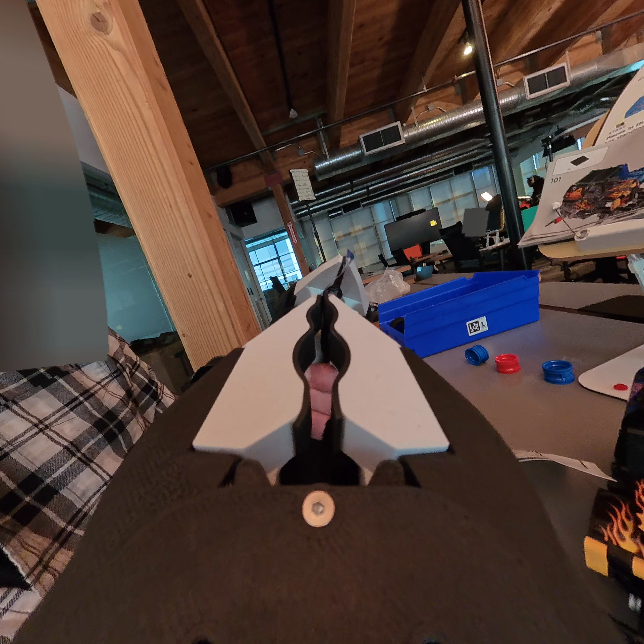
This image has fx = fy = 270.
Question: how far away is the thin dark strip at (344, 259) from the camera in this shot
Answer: 16.2 centimetres

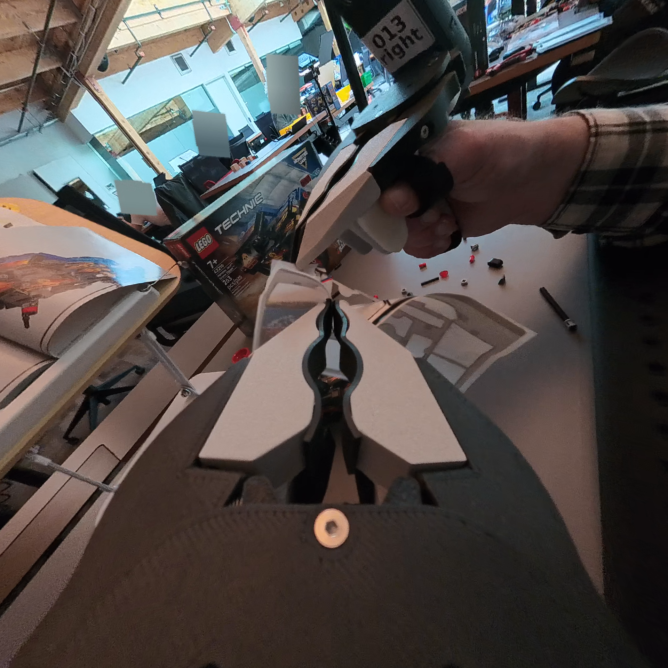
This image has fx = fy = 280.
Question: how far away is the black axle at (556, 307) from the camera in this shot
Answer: 26.2 centimetres

